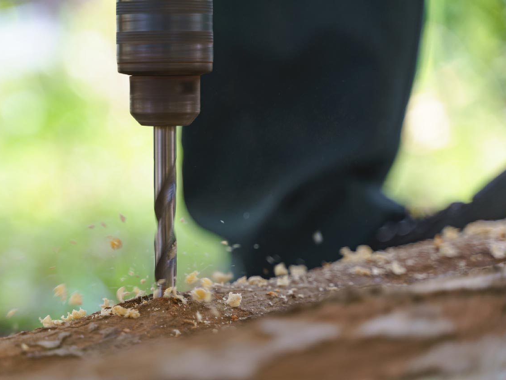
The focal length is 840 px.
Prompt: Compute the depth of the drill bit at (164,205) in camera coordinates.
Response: 40.3 cm

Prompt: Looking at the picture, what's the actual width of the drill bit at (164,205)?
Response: 1.0 cm

